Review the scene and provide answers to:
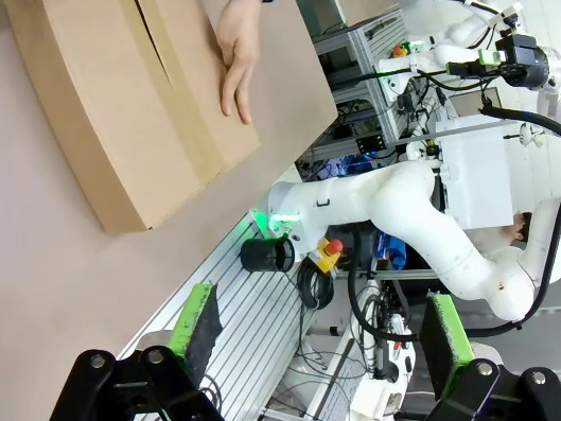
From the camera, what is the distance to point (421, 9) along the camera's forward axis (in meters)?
2.73

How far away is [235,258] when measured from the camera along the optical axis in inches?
34.48

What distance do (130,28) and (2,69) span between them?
173mm

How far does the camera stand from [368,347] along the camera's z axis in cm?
114.3

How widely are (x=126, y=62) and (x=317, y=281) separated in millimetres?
839

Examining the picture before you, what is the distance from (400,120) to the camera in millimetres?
1892

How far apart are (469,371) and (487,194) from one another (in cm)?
201.8

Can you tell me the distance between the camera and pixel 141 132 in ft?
1.37

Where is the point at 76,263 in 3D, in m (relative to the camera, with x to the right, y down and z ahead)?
(-0.258, 0.067, 0.439)

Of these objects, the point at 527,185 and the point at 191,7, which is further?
the point at 527,185

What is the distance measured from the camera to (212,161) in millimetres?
503

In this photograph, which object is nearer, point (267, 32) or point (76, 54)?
point (76, 54)

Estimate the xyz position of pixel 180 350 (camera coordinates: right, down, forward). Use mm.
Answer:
(-30, 42, 109)

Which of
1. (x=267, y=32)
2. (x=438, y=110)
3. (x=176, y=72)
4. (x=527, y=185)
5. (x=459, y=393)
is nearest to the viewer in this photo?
(x=459, y=393)

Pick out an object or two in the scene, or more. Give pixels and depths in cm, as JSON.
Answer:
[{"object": "box", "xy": [122, 82], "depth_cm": 39.8}]

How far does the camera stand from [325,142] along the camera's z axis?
7.545 feet

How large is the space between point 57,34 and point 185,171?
0.740ft

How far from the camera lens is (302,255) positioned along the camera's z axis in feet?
3.37
